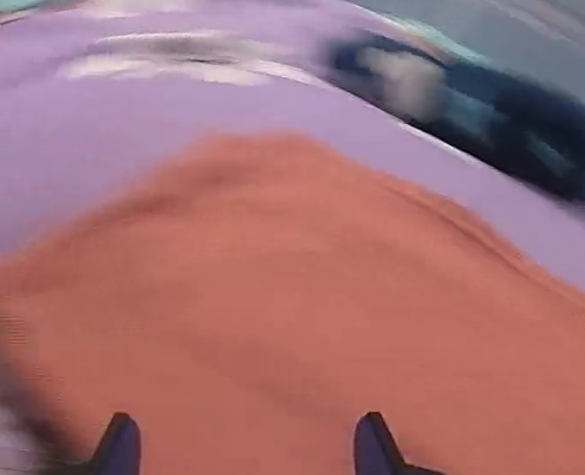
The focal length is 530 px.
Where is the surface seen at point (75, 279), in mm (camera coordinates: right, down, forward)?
(-96, 18, 221)

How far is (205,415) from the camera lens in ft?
0.644

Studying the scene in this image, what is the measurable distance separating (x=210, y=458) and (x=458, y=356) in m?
0.130

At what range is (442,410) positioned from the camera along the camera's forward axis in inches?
8.56

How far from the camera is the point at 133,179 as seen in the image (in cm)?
31.1

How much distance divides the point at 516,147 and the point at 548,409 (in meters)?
0.271

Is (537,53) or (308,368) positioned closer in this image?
(308,368)

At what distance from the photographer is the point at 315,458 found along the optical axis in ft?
0.625

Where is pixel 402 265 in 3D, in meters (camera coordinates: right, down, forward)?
(0.061, 0.015, 0.289)

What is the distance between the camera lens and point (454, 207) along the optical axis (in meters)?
0.347

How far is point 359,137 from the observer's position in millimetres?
434

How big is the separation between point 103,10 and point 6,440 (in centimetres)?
62.7

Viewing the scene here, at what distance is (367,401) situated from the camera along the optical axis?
0.215m

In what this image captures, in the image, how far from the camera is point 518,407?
0.226m

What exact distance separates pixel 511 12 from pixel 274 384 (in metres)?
0.946

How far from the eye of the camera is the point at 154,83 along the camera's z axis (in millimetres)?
456

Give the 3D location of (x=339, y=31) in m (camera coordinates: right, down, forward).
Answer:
(0.071, -0.296, 0.721)

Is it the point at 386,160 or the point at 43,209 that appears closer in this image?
the point at 43,209

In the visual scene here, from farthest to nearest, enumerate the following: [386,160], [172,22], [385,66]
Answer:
[172,22], [385,66], [386,160]

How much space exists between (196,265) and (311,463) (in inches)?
4.31

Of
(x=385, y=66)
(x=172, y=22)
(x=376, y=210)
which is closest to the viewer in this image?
(x=376, y=210)

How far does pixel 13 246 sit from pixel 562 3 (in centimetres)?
102.9

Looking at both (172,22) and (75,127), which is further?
(172,22)
